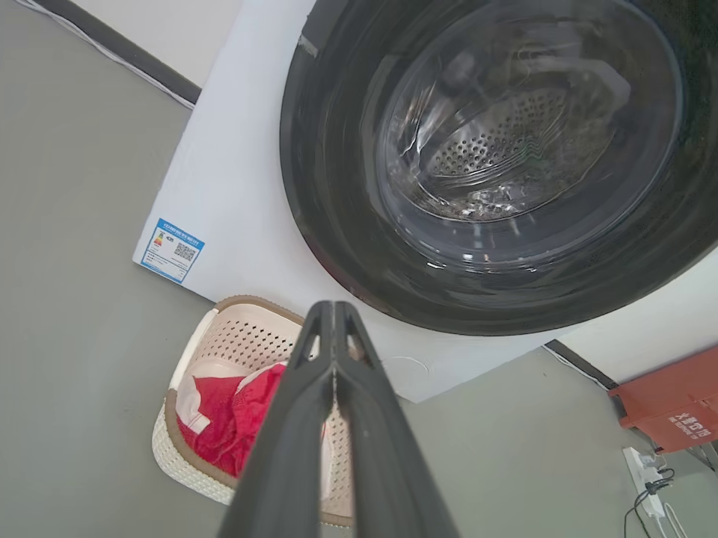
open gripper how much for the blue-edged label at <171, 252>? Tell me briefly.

Width-wise, the blue-edged label at <171, 252> comes in at 2.6 in.

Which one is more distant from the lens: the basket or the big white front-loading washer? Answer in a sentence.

Looking at the basket and the big white front-loading washer, the one further back is the basket.

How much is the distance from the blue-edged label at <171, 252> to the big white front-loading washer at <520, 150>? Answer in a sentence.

The distance of the blue-edged label at <171, 252> from the big white front-loading washer at <520, 150> is about 19.0 in.

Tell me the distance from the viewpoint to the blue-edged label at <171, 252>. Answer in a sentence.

The blue-edged label at <171, 252> has a depth from the camera of 21.0 in.

